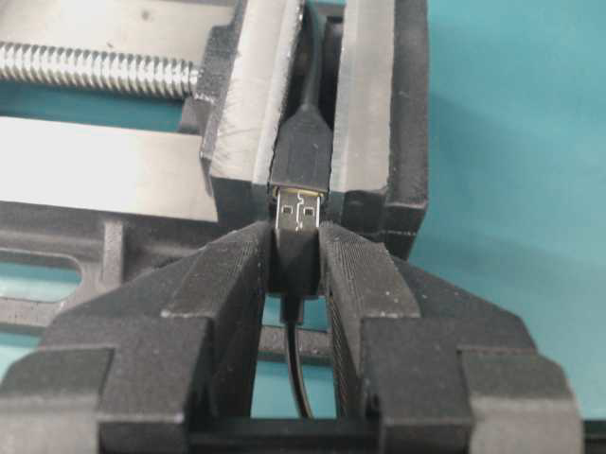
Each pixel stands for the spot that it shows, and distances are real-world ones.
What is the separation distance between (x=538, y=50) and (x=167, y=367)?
0.206 meters

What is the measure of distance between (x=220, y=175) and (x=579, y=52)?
159 mm

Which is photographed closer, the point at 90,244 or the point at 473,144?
the point at 90,244

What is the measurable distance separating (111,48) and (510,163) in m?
0.134

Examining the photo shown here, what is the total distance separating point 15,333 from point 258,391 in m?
0.069

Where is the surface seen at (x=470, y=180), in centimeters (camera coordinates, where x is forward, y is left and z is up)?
(20.7, -5.8, 1.9)

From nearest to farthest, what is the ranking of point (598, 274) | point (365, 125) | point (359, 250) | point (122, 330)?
point (122, 330) → point (359, 250) → point (365, 125) → point (598, 274)

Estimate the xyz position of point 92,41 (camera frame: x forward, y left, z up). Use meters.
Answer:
(0.175, 0.059, 0.056)

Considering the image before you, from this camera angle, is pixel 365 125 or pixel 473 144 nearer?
pixel 365 125

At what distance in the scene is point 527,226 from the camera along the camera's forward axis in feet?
0.660

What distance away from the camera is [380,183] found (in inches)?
5.89

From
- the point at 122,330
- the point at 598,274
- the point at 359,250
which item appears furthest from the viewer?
the point at 598,274

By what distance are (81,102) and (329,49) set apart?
80 millimetres

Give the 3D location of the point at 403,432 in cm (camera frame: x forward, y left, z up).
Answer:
(6.9, -1.2, -2.2)

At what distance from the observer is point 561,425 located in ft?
0.226

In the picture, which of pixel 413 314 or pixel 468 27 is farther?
pixel 468 27

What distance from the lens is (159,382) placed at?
2.89 inches

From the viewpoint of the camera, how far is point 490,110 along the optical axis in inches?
8.58

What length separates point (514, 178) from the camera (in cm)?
20.8

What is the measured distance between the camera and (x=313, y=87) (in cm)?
16.5

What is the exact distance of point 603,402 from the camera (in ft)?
0.592

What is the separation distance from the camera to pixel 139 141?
16.9 cm
